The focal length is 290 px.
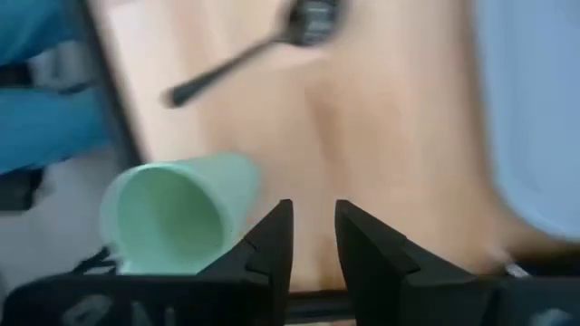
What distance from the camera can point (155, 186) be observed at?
19.1 cm

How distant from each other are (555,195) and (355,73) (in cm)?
17.4

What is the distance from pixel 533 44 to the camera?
202 millimetres

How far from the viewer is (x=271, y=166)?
0.842 feet

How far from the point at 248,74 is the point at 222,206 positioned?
127 mm

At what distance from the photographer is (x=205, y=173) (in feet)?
0.566

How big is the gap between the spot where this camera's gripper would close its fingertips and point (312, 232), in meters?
0.161

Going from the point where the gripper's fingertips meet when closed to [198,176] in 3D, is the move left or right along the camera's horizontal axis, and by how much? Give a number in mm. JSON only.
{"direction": "left", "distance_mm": 61}

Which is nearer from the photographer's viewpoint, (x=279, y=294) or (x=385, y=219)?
(x=279, y=294)

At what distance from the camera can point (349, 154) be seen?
24.3 cm

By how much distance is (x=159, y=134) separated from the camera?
0.269 metres

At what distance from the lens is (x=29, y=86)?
57.9 cm

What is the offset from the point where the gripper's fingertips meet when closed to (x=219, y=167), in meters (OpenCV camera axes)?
(-0.057, -0.015, 0.087)

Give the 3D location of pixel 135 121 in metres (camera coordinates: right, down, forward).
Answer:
(-0.142, -0.037, 0.270)

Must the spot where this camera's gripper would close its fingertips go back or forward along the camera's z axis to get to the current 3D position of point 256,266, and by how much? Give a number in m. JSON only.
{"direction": "back", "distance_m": 0.049}

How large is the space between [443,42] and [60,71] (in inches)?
35.94

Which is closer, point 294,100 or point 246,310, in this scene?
point 246,310

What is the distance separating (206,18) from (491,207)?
0.276 m

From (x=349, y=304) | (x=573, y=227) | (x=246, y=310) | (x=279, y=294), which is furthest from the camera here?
(x=349, y=304)

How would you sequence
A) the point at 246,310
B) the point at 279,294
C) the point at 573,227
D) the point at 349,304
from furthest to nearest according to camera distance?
the point at 349,304 > the point at 573,227 > the point at 279,294 > the point at 246,310

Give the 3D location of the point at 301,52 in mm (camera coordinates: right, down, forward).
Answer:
(10, -86, 232)

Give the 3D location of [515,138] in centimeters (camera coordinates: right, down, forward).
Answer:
(16.7, -1.8, 21.5)

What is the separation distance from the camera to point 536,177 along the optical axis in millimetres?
217

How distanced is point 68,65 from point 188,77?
724mm

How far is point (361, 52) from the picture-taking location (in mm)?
225

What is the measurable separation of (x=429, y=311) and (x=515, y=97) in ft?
0.741

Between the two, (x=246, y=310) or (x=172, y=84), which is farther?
(x=172, y=84)
